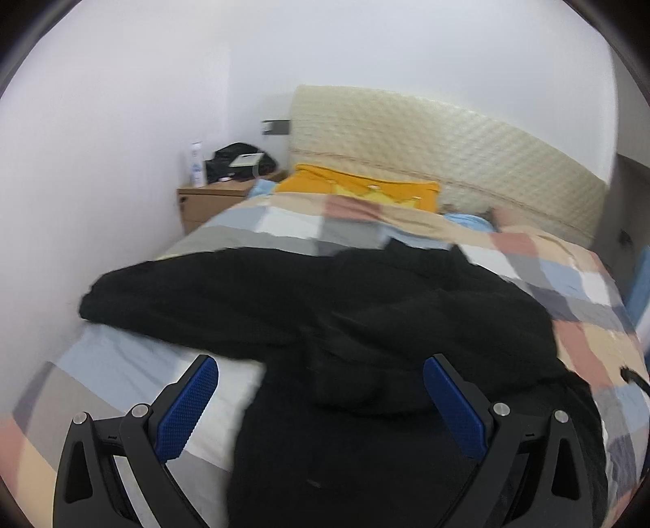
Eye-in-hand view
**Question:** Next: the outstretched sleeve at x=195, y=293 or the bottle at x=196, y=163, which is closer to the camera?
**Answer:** The outstretched sleeve is nearer.

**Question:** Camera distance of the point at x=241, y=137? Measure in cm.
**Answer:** The camera is 124.7 cm from the point at x=241, y=137.

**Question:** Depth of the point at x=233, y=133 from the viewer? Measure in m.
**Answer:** Approximately 1.241 m.

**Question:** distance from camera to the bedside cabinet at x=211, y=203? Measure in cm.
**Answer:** Approximately 102.4 cm.

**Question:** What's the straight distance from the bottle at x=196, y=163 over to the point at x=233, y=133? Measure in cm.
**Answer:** Just about 45.7 cm.

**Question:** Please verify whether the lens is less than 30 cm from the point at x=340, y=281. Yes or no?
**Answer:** no

